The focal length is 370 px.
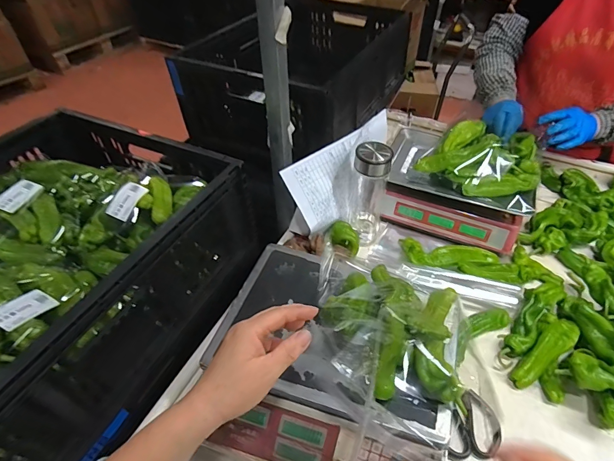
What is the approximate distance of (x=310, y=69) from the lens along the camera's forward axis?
1.401m

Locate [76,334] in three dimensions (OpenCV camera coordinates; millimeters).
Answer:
(-256, 117, 432)

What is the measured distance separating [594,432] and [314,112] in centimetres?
75.5

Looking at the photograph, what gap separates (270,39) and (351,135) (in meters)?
0.251

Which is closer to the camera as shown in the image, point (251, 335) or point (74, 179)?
point (251, 335)

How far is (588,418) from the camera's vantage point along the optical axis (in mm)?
531

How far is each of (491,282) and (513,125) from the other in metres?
0.376

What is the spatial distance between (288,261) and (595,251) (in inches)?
27.58

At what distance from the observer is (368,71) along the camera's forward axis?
0.935 m

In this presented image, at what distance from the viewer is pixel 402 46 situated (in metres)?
1.098

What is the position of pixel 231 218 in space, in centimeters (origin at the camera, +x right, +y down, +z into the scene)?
(-13.6, -2.2, 69.9)

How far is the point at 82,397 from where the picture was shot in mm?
495

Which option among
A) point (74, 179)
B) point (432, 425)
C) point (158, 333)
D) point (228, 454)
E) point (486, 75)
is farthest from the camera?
point (486, 75)

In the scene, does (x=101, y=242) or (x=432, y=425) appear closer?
(x=432, y=425)

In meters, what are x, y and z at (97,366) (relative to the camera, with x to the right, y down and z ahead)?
(-0.274, 0.181, 0.506)

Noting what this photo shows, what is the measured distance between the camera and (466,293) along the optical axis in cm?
63.0

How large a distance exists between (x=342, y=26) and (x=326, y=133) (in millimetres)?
675

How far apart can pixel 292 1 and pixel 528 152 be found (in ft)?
3.082

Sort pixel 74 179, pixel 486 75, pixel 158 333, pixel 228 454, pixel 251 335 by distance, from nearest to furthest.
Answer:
pixel 251 335 → pixel 228 454 → pixel 158 333 → pixel 74 179 → pixel 486 75

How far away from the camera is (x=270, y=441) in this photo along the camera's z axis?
0.497 metres

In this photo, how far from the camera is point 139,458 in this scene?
29.0 cm

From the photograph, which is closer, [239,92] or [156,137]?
[156,137]

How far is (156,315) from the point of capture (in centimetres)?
58.4
